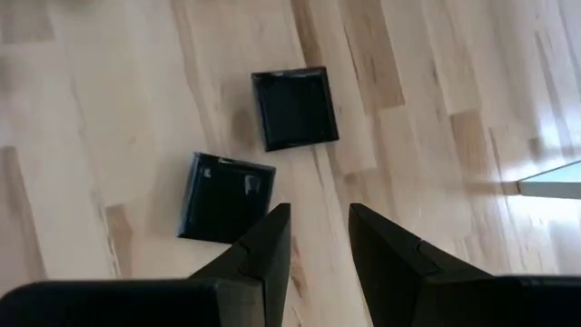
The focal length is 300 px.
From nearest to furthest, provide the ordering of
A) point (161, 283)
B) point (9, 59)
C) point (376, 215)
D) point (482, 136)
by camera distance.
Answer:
point (161, 283) → point (376, 215) → point (9, 59) → point (482, 136)

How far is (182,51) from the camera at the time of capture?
23.5 cm

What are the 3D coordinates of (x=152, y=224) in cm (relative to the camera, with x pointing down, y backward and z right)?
(4.7, -22.3, -10.9)

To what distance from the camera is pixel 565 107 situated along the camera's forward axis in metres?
0.337

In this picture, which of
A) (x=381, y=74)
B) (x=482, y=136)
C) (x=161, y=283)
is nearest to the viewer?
(x=161, y=283)

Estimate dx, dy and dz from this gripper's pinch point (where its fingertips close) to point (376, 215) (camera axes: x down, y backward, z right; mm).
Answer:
(-2, 17, 15)

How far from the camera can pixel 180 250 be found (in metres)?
0.227

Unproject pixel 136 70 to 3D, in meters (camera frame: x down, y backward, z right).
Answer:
(-0.072, -0.226, -0.123)

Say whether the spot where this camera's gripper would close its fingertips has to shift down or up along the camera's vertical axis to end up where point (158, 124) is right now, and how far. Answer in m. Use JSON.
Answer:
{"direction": "up", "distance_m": 0.049}

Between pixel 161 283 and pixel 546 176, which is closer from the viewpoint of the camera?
pixel 161 283

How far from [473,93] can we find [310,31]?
0.603ft

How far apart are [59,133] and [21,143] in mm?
24

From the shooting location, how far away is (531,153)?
1.053 feet

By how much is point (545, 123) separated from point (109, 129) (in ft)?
1.430

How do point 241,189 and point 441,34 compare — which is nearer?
point 241,189

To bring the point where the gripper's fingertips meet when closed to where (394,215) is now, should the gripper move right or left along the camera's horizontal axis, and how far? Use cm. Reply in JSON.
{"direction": "right", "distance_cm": 8.2}

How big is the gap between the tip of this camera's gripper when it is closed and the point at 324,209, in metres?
0.151

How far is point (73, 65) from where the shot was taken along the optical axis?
0.215 metres

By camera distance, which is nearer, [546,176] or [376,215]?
[376,215]

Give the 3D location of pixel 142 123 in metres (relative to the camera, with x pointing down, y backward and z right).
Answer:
(-0.030, -0.225, -0.118)

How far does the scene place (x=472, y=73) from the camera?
1.006ft

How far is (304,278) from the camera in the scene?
9.85 inches

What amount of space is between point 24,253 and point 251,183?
163mm

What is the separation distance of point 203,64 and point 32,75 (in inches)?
4.69

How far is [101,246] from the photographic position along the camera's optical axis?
0.213 meters

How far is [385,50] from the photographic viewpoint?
0.926 ft

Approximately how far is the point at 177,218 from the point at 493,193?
30.9cm
